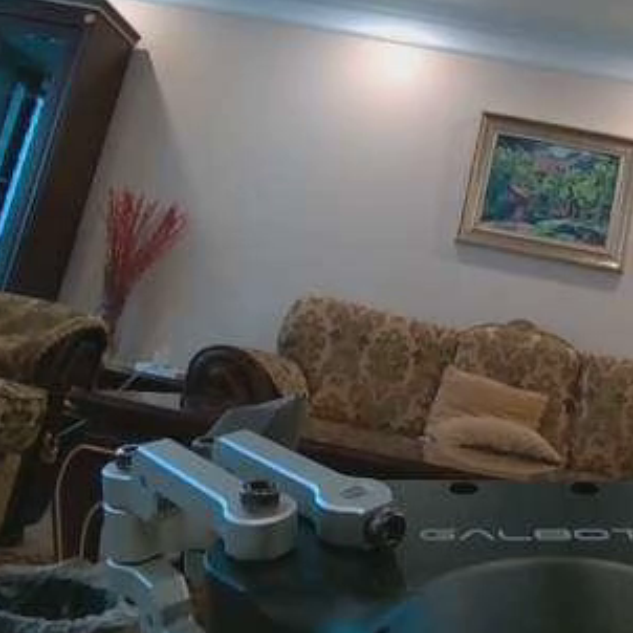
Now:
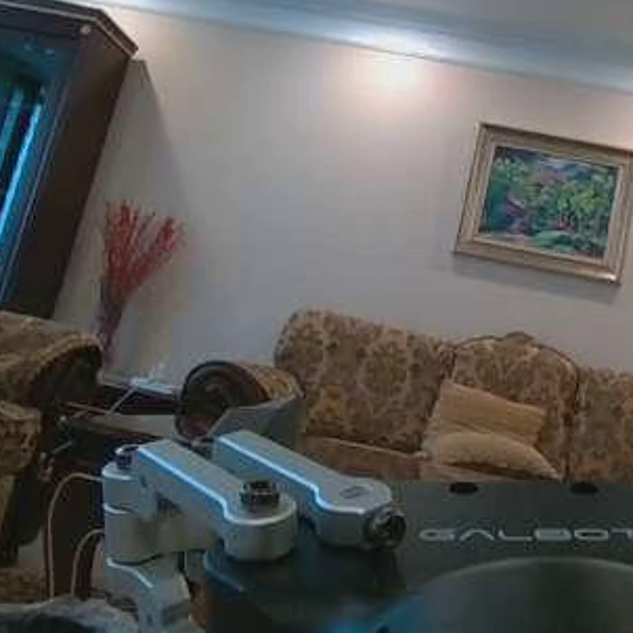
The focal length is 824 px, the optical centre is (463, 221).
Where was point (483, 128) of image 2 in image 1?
[484, 117]
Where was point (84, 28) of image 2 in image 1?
[88, 17]
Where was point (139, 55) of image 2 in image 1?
[142, 45]
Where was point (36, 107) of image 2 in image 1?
[39, 99]
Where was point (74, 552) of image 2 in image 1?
[82, 522]
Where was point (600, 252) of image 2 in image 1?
[602, 240]
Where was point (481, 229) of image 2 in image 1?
[483, 217]
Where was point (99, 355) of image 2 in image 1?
[104, 337]
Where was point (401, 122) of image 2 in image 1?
[403, 111]
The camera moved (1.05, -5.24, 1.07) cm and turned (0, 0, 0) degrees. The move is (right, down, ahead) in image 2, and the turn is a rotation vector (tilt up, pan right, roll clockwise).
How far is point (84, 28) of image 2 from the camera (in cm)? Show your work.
Match in image 1: (88, 17)
Lens distortion: small
With the camera's turn undone = (88, 17) rotated by (0, 0, 0) degrees = (88, 17)
Disparity in y = 17 - 28 = -11 px
Pixels from centre = 17 - 221 = -204 px
Depth = (focal length * move down - pixels from centre * move ahead) / disparity = (824 * (-5.24) - (-204) * 1.07) / (-11) = (-4317.76 - (-218.28)) / (-11) = -4099.48 / (-11) = 372.7 cm
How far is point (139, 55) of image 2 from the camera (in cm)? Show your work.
Match in image 1: (142, 45)
Lens distortion: small
With the camera's turn undone = (142, 45) rotated by (0, 0, 0) degrees = (142, 45)
Disparity in y = 45 - 55 = -10 px
Pixels from centre = 45 - 221 = -176 px
Depth = (focal length * move down - pixels from centre * move ahead) / disparity = (824 * (-5.24) - (-176) * 1.07) / (-10) = (-4317.76 - (-188.32)) / (-10) = -4129.44 / (-10) = 412.9 cm
